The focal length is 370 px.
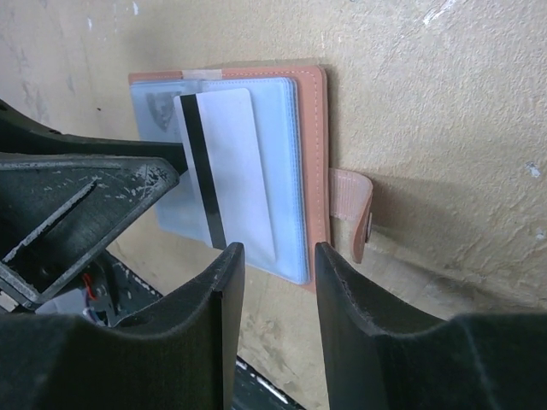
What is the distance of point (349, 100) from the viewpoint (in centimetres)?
13.8

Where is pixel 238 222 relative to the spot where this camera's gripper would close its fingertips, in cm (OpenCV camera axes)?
(-2.0, -0.9, 4.3)

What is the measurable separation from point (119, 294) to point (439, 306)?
0.376 meters

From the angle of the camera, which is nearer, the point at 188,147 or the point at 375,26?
the point at 375,26

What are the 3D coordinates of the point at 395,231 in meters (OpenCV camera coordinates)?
(0.047, 0.010, 0.142)

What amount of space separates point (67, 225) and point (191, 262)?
4.75 inches

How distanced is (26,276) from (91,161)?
0.057m

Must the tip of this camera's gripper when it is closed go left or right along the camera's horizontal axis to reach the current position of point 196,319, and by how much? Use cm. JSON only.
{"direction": "left", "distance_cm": 1.8}

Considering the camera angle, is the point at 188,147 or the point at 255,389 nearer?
the point at 188,147

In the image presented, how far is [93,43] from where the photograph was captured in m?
0.275

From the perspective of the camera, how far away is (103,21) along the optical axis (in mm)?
254

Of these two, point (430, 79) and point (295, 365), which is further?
point (295, 365)

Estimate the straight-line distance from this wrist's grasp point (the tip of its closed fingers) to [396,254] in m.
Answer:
0.046

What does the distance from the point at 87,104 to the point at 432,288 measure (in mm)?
308

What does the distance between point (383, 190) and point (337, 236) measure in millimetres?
33

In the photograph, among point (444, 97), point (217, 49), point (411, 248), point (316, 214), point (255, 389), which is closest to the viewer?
point (444, 97)

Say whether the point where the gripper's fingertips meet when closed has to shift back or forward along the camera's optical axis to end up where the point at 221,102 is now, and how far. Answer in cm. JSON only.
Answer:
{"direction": "forward", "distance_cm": 2.0}

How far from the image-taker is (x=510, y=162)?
0.106 meters

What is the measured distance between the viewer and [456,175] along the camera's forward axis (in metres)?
0.118

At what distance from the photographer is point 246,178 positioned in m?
0.177

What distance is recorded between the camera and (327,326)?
0.337ft

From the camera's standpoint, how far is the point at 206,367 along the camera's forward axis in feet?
0.237

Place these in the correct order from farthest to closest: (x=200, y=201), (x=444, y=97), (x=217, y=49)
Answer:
(x=200, y=201) → (x=217, y=49) → (x=444, y=97)

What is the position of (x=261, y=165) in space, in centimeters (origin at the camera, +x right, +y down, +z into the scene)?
(-0.5, -1.8, 16.7)

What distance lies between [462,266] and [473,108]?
5.4 centimetres

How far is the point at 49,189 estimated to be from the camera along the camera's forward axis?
16.0cm

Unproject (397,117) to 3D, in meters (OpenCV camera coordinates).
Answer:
(0.042, -0.030, 0.127)
